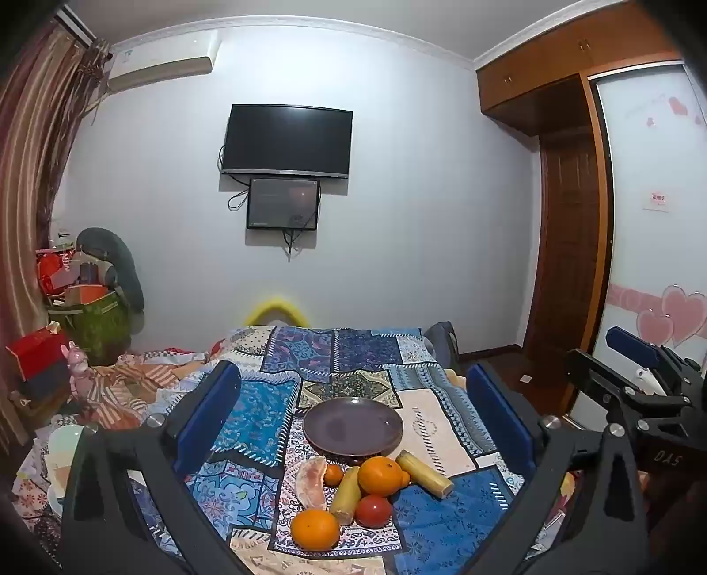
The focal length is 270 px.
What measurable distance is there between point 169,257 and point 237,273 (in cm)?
44.9

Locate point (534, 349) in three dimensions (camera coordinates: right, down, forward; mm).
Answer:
(1582, 561, 1961)

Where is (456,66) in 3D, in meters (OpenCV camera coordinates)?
(0.820, -1.766, 1.547)

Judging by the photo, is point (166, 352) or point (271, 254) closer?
point (166, 352)

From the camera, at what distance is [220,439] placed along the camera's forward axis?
39.0cm

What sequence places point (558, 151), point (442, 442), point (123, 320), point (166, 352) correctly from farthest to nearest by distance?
point (558, 151), point (123, 320), point (166, 352), point (442, 442)

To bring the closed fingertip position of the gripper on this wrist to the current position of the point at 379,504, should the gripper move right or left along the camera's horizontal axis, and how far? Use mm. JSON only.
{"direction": "right", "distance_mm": 34}

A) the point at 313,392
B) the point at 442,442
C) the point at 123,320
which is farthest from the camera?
the point at 123,320

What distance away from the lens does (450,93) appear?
1585 millimetres

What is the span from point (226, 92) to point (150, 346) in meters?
1.688

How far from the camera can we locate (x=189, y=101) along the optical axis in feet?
3.837

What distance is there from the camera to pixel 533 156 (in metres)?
1.884

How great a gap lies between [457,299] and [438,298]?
0.177 metres

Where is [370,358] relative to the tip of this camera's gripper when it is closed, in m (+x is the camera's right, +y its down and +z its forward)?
(0.048, 0.187, 0.673)

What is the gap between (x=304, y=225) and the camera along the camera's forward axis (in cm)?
145.6

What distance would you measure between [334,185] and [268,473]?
58.10 inches

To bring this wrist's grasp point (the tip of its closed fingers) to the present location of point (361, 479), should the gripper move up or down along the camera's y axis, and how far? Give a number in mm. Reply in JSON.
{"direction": "down", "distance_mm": 240}

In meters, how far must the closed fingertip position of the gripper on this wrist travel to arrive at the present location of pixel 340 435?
0.416

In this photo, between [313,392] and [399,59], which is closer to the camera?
[313,392]

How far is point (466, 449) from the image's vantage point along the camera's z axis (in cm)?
42.2

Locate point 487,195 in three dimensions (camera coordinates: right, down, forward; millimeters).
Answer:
(1007, -682, 1813)

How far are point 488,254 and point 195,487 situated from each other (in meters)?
2.139

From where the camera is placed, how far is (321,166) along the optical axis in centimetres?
142.2

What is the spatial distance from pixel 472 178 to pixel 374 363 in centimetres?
162.0

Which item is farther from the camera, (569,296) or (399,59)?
(569,296)

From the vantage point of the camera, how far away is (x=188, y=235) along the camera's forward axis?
1355 mm

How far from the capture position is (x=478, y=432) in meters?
0.470
